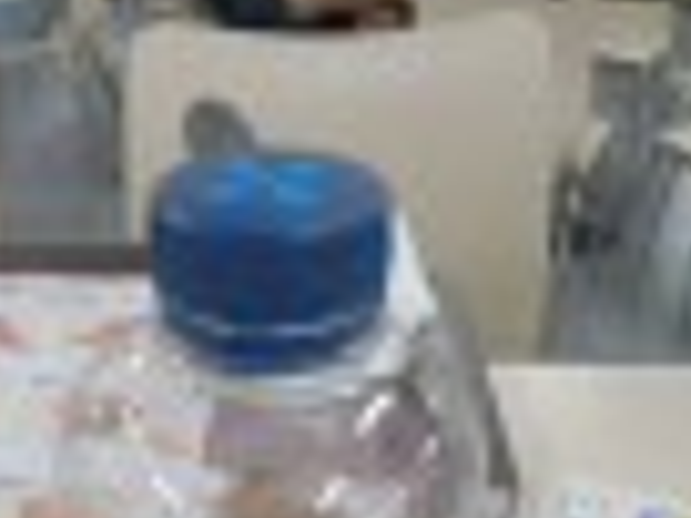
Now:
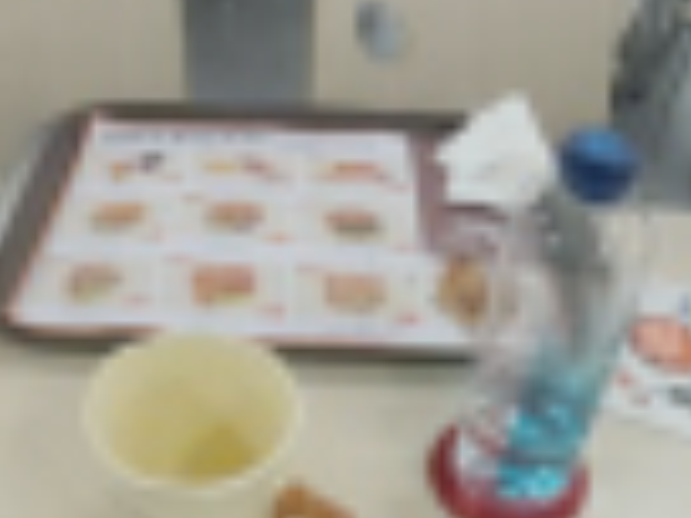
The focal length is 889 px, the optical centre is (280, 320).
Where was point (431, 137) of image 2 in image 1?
hidden
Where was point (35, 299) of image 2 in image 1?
out of view
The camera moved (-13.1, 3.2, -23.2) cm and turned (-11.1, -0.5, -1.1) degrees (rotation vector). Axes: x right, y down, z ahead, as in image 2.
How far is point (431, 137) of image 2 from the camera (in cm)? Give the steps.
Match in image 1: hidden, so can't triangulate
Depth by eye ~ 73.2 cm
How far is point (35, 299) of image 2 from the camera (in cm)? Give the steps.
Match in image 1: out of view, so can't triangulate
Depth by eye ~ 57.0 cm
